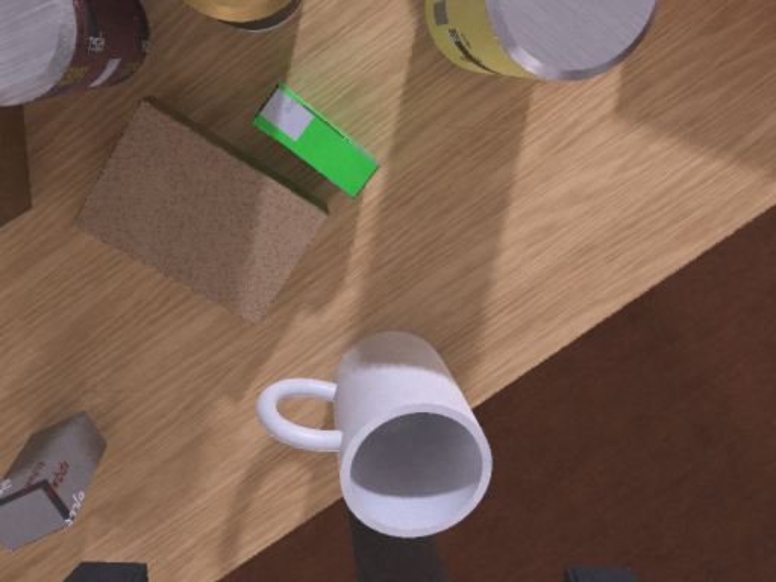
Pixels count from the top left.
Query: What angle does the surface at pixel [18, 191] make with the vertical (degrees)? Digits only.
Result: 0
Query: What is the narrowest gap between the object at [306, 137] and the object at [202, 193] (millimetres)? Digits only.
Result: 14
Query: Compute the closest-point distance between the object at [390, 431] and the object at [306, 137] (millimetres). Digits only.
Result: 85
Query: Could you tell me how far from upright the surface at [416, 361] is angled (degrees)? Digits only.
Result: 2
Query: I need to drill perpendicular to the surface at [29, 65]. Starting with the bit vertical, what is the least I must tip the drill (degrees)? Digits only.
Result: 0
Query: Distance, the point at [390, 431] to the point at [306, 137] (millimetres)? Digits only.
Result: 185
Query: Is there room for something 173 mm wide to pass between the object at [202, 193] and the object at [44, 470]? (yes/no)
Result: no
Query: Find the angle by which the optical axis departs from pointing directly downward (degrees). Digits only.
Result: 20
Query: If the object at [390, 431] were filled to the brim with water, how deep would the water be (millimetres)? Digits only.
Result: 88
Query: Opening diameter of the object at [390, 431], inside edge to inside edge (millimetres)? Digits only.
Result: 63
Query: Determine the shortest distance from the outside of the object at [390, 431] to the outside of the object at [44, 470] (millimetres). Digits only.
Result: 99
